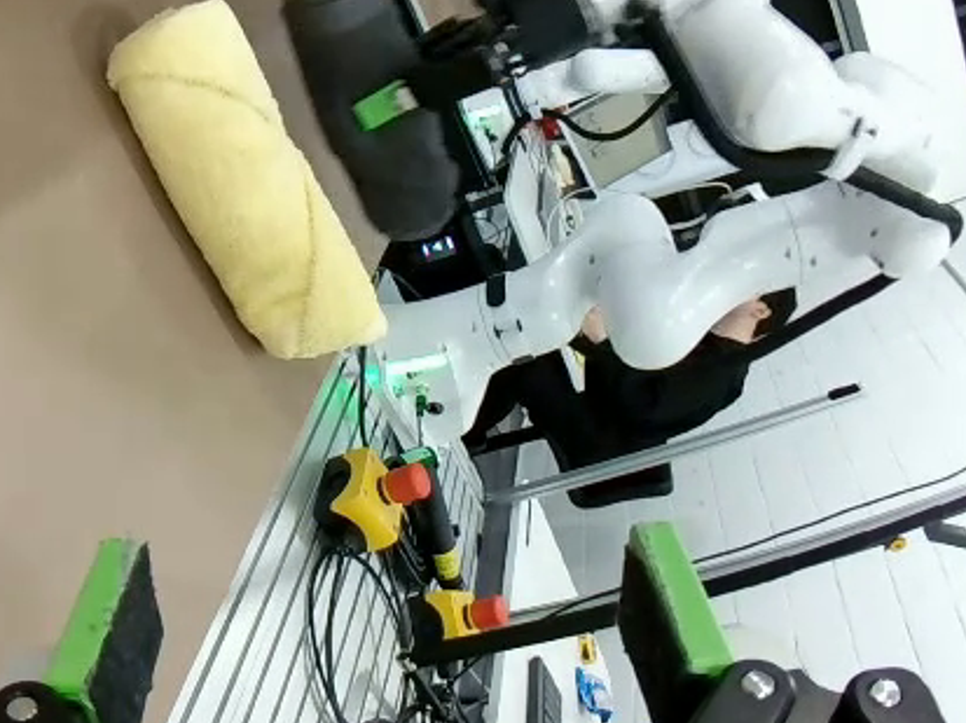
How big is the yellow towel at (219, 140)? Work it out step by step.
Real span ≈ 21.1 cm
Endpoints: (156, 20), (331, 351)
Span in pixels = √((331 − 156)² + (351 − 20)²) = 374 px
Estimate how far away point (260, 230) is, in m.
0.46
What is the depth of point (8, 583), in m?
0.29
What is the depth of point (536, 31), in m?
0.56
